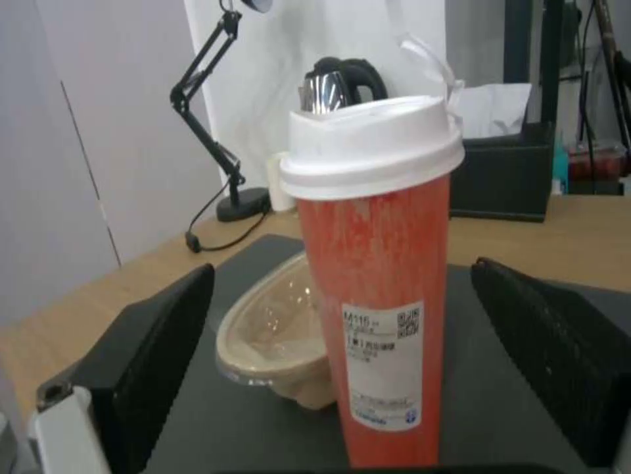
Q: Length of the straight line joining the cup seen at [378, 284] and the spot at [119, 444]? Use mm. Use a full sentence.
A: From the cup seen at [378, 284] to the spot at [119, 444] it is 99 mm.
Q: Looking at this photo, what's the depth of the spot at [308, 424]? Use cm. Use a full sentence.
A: From the lens, the spot at [308, 424] is about 27.6 cm away.
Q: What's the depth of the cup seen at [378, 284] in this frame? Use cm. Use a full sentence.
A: In this image, the depth of the cup seen at [378, 284] is roughly 13.8 cm.
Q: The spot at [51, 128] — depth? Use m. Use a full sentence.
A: In this image, the depth of the spot at [51, 128] is roughly 0.956 m.
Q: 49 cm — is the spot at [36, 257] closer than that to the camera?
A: no
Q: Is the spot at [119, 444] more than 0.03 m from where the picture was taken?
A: yes
